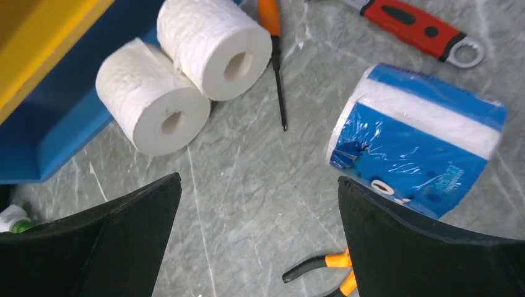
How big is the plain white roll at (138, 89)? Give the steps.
Physical span ≈ 14.5 cm
Edge pixels: (108, 57), (189, 141)
Apparent span = sqrt((189 - 108)^2 + (141 - 57)^2) = 117 px
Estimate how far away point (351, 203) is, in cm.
12.3
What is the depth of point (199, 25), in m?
0.287
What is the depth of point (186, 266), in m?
0.381
